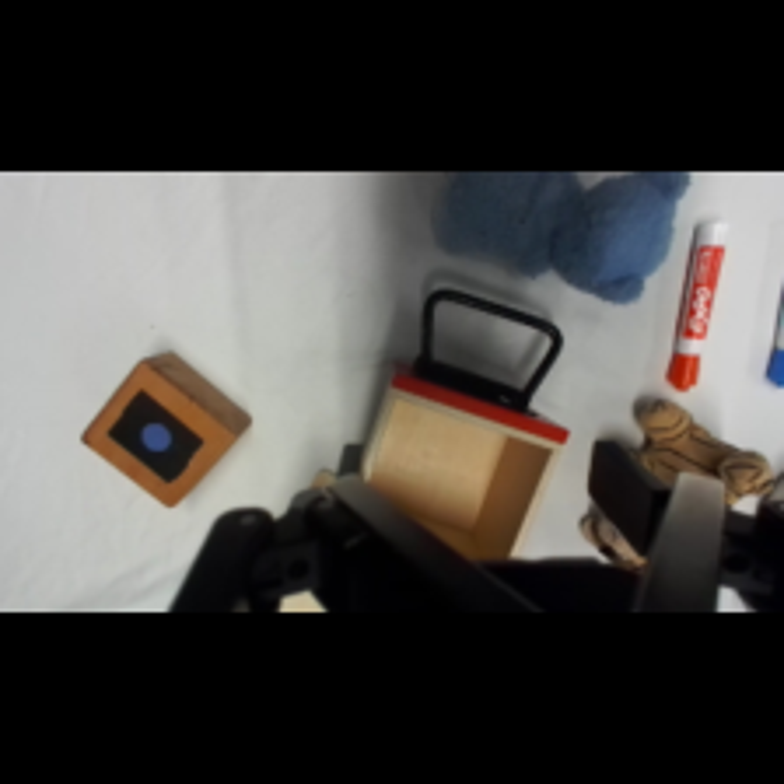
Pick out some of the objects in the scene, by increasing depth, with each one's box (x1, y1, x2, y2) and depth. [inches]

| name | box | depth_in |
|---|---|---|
| blue plush toy | [434, 172, 690, 304] | 9.5 |
| red dry erase marker | [668, 224, 728, 392] | 12.4 |
| orange wooden block | [84, 354, 252, 508] | 12.8 |
| brown striped plush toy | [581, 399, 774, 570] | 13.0 |
| wooden drawer box | [364, 290, 567, 560] | 13.5 |

